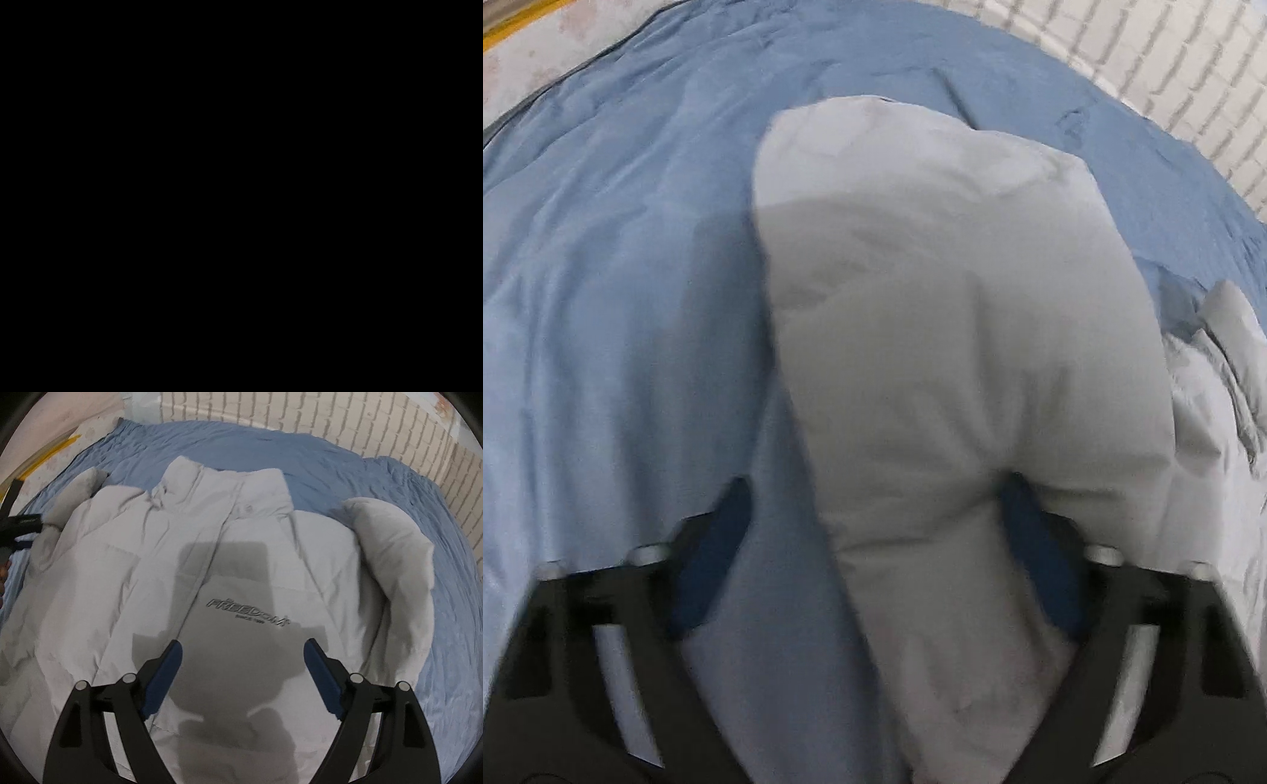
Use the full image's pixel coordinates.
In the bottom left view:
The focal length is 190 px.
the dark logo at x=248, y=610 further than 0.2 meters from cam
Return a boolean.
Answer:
False
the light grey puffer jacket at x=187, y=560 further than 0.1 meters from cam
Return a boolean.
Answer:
True
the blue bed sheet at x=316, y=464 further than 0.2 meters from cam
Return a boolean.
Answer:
True
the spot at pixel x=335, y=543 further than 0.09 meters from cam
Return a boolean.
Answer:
True
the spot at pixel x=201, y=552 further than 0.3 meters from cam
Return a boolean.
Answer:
False
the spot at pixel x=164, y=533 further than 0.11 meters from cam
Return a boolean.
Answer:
True
